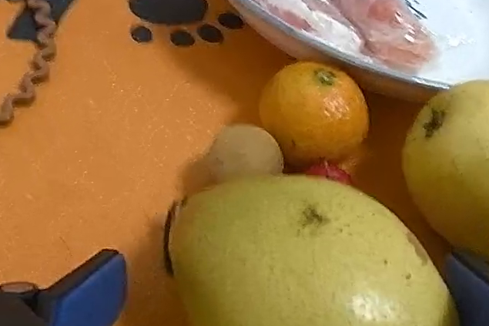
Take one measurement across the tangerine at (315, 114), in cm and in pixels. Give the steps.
Actual span ≈ 3.9 cm
Edge pixels: (258, 113), (369, 115)
Apparent span = √((369 - 258)² + (115 - 113)²) = 111 px
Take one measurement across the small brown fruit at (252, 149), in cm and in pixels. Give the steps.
Actual span ≈ 2.5 cm
Edge pixels: (205, 157), (279, 146)
Apparent span = √((279 - 205)² + (157 - 146)²) = 75 px
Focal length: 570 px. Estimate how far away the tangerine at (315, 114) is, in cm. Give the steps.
Depth = focal length × actual span / apparent span = 570 × 3.9 / 111 = 20.0 cm
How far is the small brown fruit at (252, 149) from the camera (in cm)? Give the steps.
Depth = focal length × actual span / apparent span = 570 × 2.5 / 75 = 19.0 cm
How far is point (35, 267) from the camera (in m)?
0.160
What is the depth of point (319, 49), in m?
0.202
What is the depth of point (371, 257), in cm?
12.0
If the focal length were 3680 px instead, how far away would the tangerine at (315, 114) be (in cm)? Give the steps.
Depth = focal length × actual span / apparent span = 3680 × 3.9 / 111 = 129.3 cm
